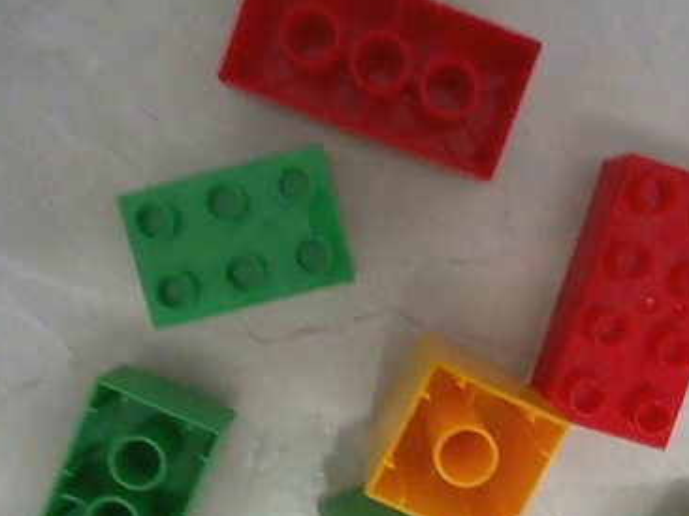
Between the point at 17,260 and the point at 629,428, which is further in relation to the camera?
the point at 17,260

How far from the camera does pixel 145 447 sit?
178mm

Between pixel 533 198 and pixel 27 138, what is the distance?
0.126m

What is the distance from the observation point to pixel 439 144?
16.7 cm

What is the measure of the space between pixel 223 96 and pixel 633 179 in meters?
0.100

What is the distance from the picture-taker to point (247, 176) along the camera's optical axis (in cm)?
16.8

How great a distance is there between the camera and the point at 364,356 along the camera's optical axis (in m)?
0.188

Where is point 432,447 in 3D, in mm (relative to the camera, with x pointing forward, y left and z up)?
(151, -18, -40)

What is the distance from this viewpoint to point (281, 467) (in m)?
0.190

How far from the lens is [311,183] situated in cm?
16.4

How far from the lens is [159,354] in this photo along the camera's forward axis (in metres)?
0.190

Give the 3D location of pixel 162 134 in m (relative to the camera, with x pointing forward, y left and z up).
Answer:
(0.188, 0.044, 0.030)

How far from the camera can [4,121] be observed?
189mm

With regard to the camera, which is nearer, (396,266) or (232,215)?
(232,215)

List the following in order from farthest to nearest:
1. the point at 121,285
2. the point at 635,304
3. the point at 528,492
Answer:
the point at 121,285, the point at 635,304, the point at 528,492

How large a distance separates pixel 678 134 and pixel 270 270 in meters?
0.107
